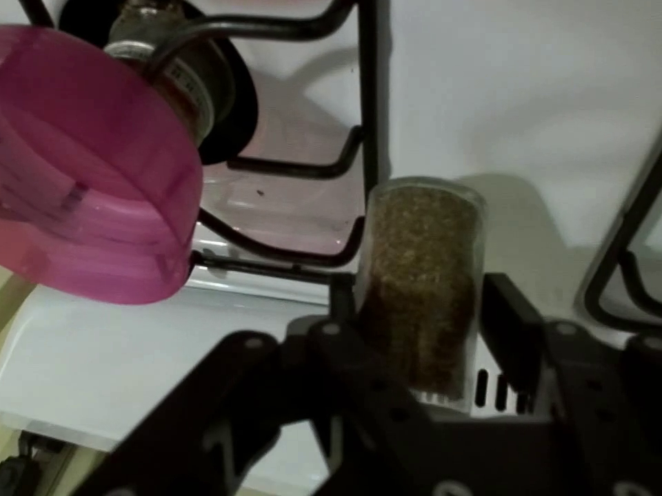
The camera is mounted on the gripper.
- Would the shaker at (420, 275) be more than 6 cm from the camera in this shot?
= yes
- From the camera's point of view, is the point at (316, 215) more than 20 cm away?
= yes
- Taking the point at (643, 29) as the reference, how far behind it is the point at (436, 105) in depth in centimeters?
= 3.8
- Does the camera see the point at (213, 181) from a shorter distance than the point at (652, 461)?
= no
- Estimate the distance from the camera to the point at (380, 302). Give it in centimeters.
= 14.2
